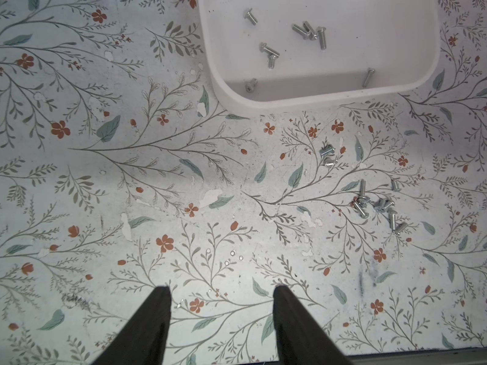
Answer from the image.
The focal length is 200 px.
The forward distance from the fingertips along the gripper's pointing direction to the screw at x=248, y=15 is 24.3 cm.
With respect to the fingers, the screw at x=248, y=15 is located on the right.
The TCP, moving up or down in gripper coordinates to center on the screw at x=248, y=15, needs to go 14.3 cm up.
